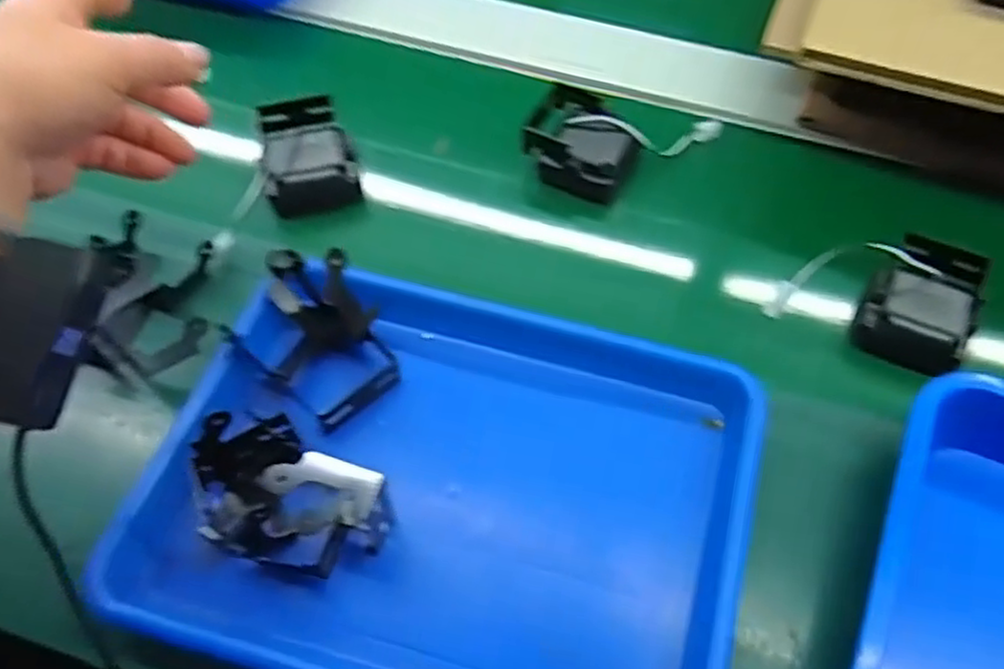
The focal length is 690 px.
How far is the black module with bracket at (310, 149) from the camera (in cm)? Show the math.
Endpoints: (296, 98), (318, 214)
Actual span ≈ 9.1 cm
Span in the image = sqrt((318 - 296)^2 + (214 - 98)^2) = 118 px
Distance from the camera = focal length * actual span / span in the image = 690 * 9.1 / 118 = 53.2 cm
